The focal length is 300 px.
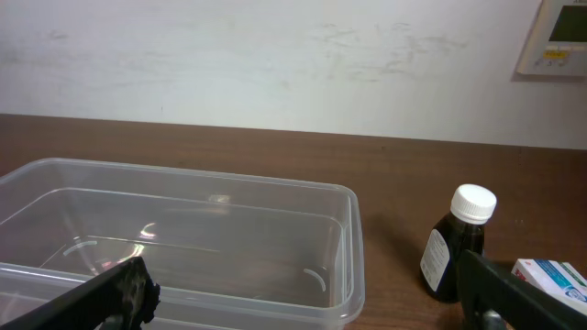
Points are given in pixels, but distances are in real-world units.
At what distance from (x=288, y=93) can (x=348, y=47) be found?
5.75 inches

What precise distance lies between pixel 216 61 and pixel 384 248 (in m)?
0.470

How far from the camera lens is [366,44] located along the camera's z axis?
55.1 cm

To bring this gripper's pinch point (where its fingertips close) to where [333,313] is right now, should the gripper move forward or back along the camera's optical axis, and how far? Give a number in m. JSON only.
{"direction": "forward", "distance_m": 0.076}

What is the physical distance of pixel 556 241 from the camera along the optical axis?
355mm

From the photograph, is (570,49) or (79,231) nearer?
(79,231)

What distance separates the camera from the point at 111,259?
12.35 inches

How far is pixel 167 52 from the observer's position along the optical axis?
593 mm

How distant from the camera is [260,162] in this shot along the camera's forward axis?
513 mm

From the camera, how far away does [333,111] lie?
61.9 centimetres

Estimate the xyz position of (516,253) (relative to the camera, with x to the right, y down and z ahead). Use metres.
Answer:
(0.257, 0.102, 0.335)

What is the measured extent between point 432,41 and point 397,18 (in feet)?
0.252

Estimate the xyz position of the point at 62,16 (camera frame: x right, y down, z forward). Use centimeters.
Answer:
(-44.5, -28.9, 57.5)

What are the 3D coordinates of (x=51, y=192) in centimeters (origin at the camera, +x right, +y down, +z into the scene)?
(-24.9, 2.9, 30.7)

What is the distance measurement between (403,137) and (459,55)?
181 mm

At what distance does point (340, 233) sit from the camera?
0.269 metres

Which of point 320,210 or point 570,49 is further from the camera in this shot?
point 570,49

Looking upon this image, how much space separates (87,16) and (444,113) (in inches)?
28.58

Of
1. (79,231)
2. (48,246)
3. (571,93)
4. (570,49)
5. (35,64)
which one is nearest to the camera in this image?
(48,246)

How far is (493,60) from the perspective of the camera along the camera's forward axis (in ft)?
1.757

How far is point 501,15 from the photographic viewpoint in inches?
19.71

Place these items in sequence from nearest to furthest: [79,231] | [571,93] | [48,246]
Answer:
[48,246] < [79,231] < [571,93]

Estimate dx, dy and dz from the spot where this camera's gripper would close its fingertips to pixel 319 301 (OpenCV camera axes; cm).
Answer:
(2.7, 9.4, 18.4)

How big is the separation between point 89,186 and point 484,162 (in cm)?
59.9

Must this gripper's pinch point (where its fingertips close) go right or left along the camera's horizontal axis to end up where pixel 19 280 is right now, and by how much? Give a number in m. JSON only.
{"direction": "left", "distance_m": 0.183}

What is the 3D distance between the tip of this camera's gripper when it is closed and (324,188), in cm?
17.2

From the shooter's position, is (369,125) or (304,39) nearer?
(304,39)
